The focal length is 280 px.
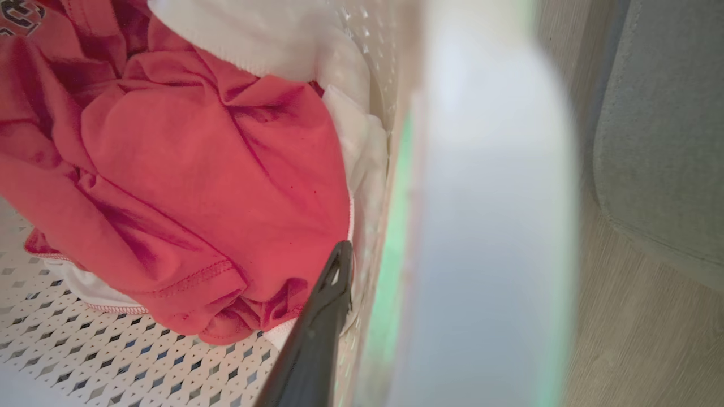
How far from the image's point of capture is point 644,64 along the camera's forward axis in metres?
0.182

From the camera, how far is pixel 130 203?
13.6 centimetres

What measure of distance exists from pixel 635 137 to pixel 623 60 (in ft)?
0.220

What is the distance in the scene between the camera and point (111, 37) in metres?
0.149

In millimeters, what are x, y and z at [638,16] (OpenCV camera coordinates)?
(203, -136, 190)

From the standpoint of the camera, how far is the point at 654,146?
0.167 m

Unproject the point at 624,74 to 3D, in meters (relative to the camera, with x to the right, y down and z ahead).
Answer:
(0.196, -0.095, 0.198)

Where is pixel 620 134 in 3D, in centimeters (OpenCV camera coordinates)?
(18.7, -4.9, 19.5)

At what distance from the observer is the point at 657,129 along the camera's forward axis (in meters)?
0.166

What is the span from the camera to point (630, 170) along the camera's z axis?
0.597 ft

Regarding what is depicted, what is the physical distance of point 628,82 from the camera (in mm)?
194

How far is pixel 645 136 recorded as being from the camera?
6.88 inches

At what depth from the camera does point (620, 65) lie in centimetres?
20.3
